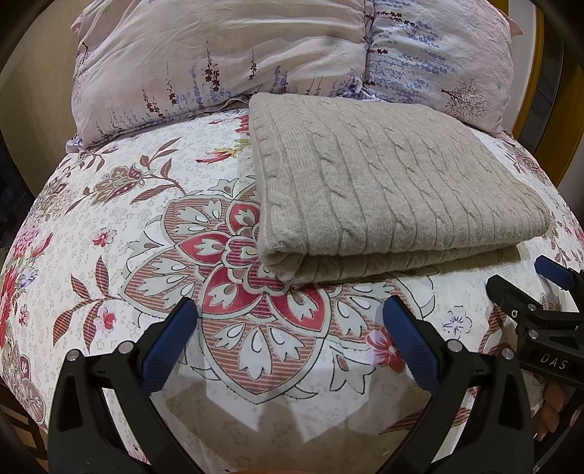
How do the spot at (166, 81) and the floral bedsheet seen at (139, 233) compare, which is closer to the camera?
The floral bedsheet seen at (139, 233)
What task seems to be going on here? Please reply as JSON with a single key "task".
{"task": "folding a piece of clothing"}
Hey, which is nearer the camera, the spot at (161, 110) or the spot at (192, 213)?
The spot at (192, 213)
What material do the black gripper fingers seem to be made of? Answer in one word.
Plastic
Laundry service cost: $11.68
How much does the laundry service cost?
The laundry service costs $11.68.
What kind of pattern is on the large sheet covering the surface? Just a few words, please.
Red and brown flowers and leaves
